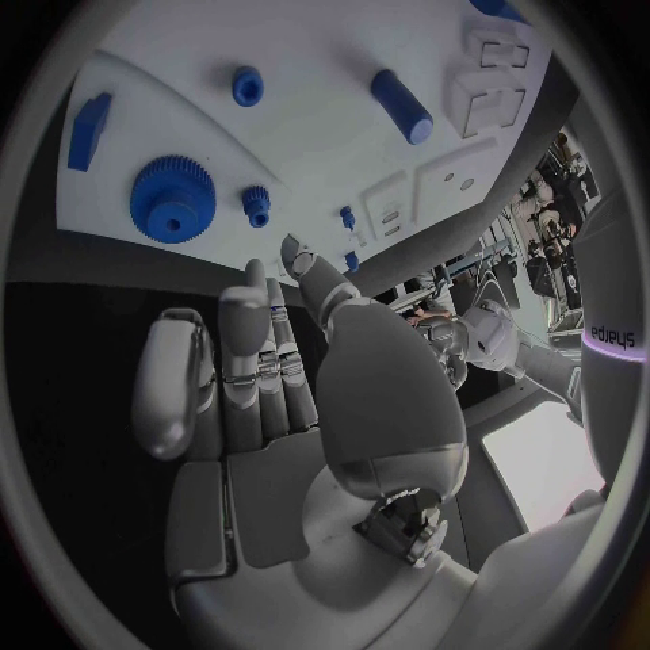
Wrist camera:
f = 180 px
### Judge whether the small gear at (x=253, y=203) lies more than 30 cm away from the camera. Return JSON.
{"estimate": false}

### checking depth order, point (x=362, y=259) or the large gear at (x=174, y=198) nearer the camera? Return JSON.
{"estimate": "large gear at (x=174, y=198)"}

### From the camera's viewpoint, is point (x=192, y=194) closer in than point (x=263, y=195)? Return JSON.
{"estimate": true}

### Depth reading at point (x=428, y=220)? Answer in cm. Return JSON.
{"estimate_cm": 24.2}

### In this picture, how far from the camera is point (x=332, y=174)? Answer in cm. Return JSON.
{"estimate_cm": 12.9}

### is point (x=428, y=169) behind point (x=187, y=239) depth-wise
Return JSON.
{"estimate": true}

